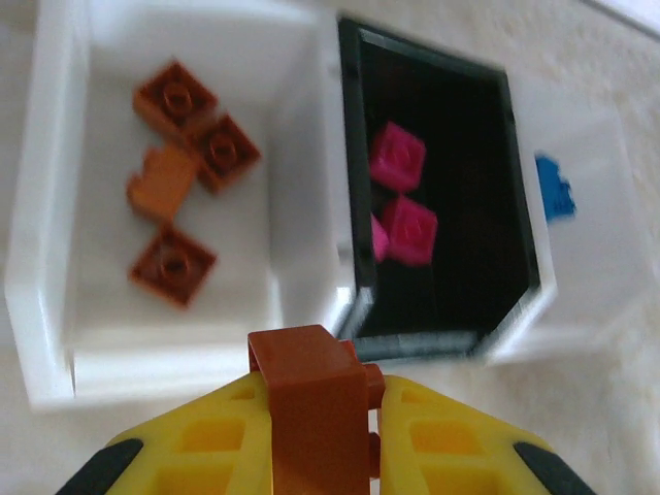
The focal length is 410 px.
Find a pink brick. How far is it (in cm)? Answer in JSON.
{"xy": [397, 152], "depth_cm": 27.2}
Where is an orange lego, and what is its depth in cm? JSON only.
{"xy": [157, 193], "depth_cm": 18.9}
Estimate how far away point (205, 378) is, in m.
0.18
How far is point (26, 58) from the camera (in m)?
0.21
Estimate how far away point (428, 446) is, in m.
0.07
